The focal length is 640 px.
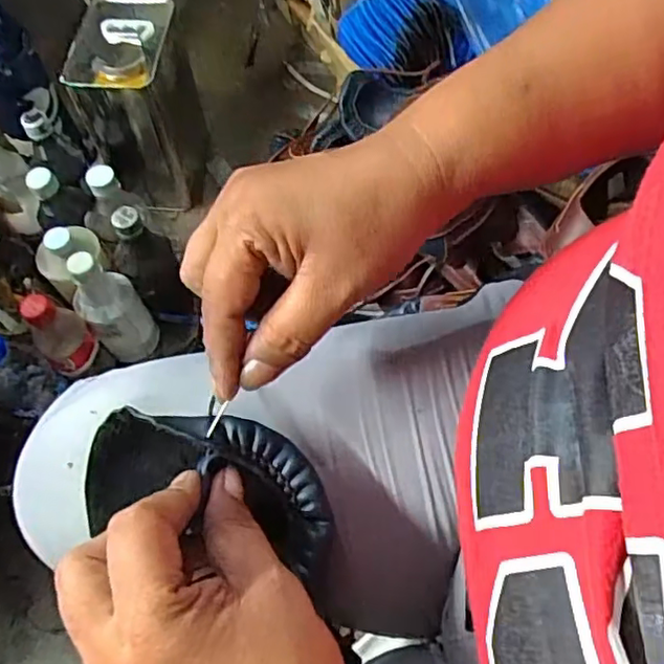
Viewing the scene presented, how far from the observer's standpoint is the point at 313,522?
277mm

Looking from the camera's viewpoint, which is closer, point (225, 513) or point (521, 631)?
point (521, 631)

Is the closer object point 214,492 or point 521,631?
point 521,631

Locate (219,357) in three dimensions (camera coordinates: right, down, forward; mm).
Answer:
(-46, 10, 259)

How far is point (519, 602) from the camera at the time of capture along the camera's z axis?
7.91 inches

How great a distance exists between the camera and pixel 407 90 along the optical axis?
2.248 ft

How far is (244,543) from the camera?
244 mm

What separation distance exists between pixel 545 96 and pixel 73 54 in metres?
0.673

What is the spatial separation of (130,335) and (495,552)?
2.055 ft

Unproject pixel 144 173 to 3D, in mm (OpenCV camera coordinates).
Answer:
(-257, -217, 877)

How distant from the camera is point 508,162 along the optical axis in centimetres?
26.0

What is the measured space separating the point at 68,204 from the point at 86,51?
0.179 meters

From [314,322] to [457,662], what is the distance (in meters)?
0.168

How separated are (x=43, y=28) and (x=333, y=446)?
1.421 meters

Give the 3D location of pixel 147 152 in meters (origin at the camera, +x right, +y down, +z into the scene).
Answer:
(-0.247, -0.240, 0.856)

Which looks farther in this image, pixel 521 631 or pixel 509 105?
pixel 509 105

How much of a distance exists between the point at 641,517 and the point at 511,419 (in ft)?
0.234

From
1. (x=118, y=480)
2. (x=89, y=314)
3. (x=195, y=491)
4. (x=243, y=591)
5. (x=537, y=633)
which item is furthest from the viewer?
(x=89, y=314)

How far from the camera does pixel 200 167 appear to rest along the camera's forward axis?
0.954m

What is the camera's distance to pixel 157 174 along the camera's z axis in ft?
2.886

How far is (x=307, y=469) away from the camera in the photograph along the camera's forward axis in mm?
281

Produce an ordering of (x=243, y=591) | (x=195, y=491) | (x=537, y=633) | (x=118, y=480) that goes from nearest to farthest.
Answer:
(x=537, y=633), (x=243, y=591), (x=195, y=491), (x=118, y=480)

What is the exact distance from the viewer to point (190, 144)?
93.7 cm
